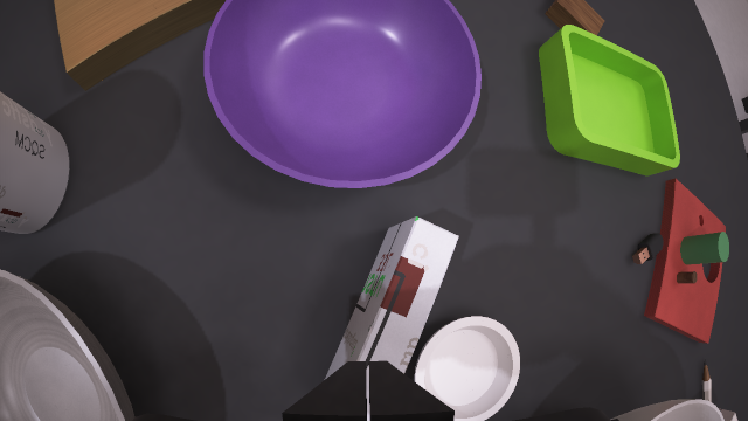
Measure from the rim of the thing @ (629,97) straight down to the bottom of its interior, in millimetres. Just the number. 23
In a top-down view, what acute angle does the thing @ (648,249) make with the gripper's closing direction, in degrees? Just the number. 24
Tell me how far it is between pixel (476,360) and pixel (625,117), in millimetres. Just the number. 215
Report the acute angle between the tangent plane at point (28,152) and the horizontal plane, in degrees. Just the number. 90
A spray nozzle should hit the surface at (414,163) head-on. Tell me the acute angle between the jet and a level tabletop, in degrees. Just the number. 26
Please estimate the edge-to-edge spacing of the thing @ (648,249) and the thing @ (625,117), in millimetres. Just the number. 47
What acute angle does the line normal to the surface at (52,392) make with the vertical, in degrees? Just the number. 0
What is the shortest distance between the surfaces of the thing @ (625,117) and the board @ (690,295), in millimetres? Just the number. 20
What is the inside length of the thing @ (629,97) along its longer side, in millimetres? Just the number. 108
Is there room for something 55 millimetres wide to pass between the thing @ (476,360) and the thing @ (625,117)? yes
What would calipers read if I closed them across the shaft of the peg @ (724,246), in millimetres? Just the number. 23
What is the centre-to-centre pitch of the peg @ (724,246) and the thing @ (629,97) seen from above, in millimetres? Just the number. 137
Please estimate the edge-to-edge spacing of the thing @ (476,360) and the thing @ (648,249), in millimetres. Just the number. 122
